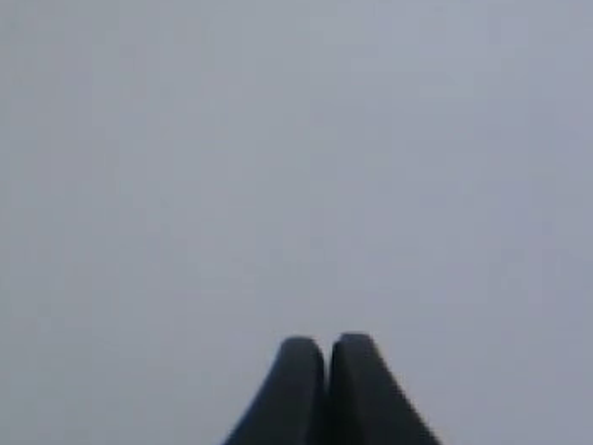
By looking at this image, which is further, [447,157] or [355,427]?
[447,157]

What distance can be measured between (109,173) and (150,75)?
4.6cm

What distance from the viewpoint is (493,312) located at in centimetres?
34.5

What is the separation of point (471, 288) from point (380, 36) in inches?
4.50

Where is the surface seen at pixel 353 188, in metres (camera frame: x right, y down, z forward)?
(0.024, -0.014, 0.355)

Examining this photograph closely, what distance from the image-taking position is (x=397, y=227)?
1.154 feet

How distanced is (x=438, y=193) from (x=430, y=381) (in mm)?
77

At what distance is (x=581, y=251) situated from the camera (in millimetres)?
342

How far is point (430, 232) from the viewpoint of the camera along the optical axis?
1.148ft

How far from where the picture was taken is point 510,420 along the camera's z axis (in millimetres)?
341

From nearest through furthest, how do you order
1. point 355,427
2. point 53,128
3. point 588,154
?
point 355,427 → point 588,154 → point 53,128

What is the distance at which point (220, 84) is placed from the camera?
0.365 m

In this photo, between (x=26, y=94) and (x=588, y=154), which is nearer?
(x=588, y=154)

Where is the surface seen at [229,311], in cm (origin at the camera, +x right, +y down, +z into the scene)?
(-2.8, 3.7, 35.7)

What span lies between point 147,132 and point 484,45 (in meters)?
0.150

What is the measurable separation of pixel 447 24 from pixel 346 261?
0.111 metres

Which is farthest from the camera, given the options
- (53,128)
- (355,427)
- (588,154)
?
(53,128)

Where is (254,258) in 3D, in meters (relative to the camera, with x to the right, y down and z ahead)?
(-0.018, 0.015, 0.358)

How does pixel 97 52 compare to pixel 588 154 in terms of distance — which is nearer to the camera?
pixel 588 154

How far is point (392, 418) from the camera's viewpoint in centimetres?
9.3

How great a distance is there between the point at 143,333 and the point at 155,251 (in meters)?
0.034

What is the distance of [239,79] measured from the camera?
1.195 ft

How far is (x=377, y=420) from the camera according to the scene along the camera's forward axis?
0.093 metres
